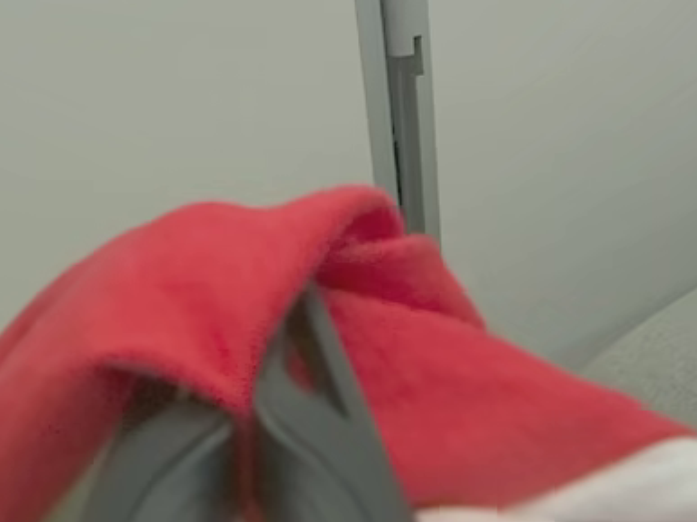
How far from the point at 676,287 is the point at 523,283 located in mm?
278

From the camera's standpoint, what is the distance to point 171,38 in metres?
0.620

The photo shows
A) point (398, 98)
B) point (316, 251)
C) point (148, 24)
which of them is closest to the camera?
point (316, 251)

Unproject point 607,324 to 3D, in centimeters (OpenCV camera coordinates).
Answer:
(29.9, 7.2, 105.1)

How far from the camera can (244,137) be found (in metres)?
0.681

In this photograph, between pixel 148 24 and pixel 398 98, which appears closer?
pixel 148 24

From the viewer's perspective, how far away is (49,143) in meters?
0.586

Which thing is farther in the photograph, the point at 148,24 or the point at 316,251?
the point at 148,24

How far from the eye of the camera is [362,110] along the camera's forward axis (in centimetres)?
74.4

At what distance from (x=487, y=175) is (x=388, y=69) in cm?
16.4

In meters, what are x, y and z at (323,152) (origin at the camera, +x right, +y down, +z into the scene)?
(-0.020, -0.092, 0.732)

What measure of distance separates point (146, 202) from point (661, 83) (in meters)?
0.610

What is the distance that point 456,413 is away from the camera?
94 millimetres

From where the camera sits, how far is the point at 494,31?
808 mm

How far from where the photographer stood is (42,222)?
59.9cm

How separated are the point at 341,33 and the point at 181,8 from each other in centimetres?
14.7

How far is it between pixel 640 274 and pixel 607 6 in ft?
1.080

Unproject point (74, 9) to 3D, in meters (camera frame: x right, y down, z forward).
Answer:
(-0.182, -0.169, 0.569)

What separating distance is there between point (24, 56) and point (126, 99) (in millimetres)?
79

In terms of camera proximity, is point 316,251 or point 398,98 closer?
point 316,251

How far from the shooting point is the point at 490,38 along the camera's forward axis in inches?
31.82

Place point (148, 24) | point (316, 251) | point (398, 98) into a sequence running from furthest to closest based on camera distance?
1. point (398, 98)
2. point (148, 24)
3. point (316, 251)

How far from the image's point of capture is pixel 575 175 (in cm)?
93.8
